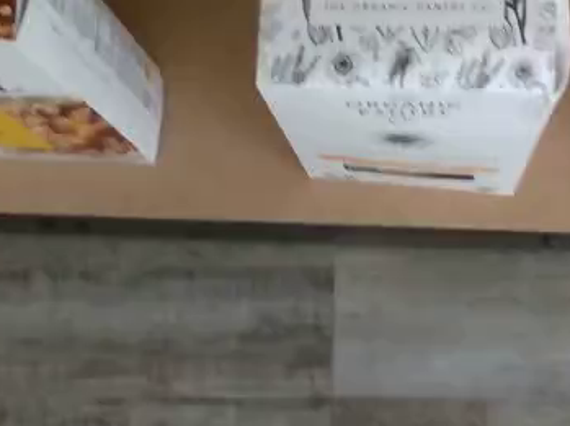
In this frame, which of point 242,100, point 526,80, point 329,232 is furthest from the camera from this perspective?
point 329,232

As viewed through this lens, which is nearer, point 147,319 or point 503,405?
point 503,405

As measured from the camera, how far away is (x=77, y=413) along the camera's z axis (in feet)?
2.11

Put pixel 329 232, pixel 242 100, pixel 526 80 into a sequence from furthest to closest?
1. pixel 329 232
2. pixel 242 100
3. pixel 526 80

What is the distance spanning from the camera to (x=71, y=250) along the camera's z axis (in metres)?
0.66

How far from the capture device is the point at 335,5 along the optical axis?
39.3cm

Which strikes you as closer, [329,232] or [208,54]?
[208,54]

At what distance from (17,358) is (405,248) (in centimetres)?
26.4

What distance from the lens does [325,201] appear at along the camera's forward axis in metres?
0.57

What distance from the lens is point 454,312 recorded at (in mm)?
619

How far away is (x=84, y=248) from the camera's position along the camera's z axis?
0.66 m

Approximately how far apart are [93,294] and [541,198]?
0.974 ft

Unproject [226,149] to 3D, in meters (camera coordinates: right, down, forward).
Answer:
(-0.035, -0.037, 0.584)

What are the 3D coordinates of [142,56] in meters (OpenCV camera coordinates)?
(-0.079, -0.087, 0.556)

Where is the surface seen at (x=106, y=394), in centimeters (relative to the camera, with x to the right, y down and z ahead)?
(-11.5, 11.7, 64.2)

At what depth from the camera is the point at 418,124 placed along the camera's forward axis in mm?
427

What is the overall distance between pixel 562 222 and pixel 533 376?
11.1 centimetres

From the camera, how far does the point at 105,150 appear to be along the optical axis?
55.3 cm

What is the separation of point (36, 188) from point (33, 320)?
0.351ft

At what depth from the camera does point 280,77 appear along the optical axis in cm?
39.5

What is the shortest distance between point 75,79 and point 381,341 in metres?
0.27

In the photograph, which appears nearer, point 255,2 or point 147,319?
point 255,2

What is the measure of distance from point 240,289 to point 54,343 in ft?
0.42
